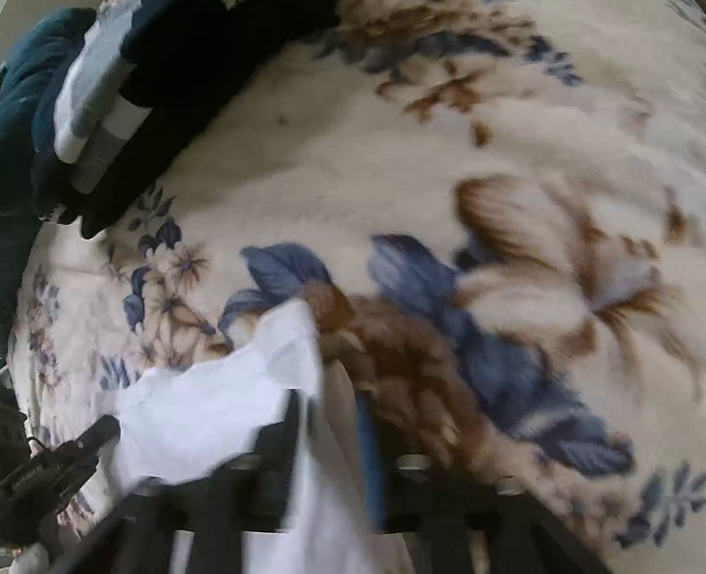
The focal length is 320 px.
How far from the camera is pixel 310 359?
15.1 cm

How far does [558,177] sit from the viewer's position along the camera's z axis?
0.432ft

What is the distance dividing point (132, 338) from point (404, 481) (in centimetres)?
26.4

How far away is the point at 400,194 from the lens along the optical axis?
163 millimetres

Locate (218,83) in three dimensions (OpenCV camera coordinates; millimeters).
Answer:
(-97, -156, 195)

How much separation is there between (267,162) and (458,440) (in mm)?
197

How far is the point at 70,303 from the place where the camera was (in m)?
0.299

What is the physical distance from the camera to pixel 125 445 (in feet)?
0.692

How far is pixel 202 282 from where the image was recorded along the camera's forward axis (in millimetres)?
210

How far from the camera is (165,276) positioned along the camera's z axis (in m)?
0.226

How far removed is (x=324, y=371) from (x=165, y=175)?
0.222m

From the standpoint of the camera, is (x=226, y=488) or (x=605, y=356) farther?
(x=605, y=356)

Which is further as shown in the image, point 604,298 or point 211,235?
point 211,235

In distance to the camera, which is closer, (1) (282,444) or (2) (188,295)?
(1) (282,444)

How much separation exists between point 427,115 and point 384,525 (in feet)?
0.600

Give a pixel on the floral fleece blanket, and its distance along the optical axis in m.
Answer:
[436, 134], 0.157 m

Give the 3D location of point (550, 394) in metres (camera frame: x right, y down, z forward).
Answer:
(0.093, 0.047, 0.126)

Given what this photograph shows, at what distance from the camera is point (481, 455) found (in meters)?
0.134
